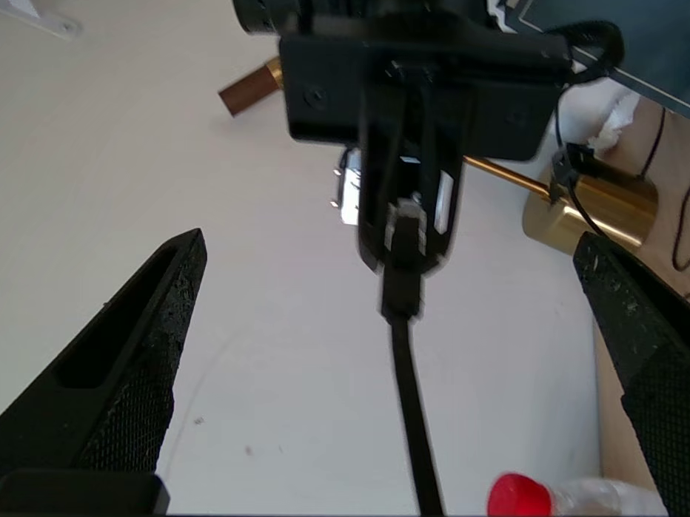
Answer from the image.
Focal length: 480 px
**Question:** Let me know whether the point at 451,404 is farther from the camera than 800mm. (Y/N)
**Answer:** N

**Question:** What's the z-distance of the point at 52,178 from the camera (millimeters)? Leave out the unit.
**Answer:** 479

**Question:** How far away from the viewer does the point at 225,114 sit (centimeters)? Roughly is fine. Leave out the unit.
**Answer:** 60

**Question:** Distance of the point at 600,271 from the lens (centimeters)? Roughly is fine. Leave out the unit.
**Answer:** 10

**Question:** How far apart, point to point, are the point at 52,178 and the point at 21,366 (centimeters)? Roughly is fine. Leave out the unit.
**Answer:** 20

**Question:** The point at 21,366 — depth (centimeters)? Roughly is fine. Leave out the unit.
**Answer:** 38

